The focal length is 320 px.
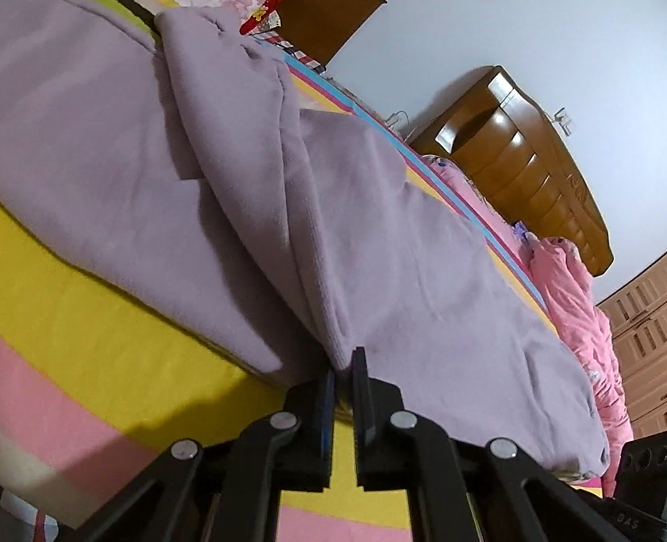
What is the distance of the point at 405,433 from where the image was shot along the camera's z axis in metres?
0.07

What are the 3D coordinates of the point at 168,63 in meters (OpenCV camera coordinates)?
(-0.108, -0.135, 0.155)

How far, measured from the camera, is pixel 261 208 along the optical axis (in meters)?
0.12

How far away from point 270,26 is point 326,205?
1406 millimetres

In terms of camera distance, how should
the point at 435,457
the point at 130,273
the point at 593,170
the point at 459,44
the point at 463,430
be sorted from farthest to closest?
the point at 593,170, the point at 459,44, the point at 463,430, the point at 130,273, the point at 435,457

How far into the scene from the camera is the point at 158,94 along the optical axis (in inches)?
5.57

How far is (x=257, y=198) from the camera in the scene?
0.13m

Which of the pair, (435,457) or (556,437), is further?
(556,437)

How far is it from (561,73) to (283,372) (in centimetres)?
196.3

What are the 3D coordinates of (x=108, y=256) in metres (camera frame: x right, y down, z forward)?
(-0.075, -0.005, 0.088)

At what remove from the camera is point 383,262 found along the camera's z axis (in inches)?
6.88

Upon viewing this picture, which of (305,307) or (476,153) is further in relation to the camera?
(476,153)

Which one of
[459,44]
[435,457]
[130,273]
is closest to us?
[435,457]

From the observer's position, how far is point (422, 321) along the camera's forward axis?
0.18 metres

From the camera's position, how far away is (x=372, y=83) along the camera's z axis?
1.40 metres

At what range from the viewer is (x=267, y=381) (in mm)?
107

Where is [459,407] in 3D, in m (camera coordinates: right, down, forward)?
(0.070, 0.075, 0.156)

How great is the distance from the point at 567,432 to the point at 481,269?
0.21m

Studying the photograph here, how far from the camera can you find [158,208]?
0.11 metres

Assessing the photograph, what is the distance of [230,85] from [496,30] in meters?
1.65

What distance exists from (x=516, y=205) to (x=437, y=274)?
66.33 inches

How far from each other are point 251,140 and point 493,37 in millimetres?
1677

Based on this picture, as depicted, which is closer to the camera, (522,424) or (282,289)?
(282,289)
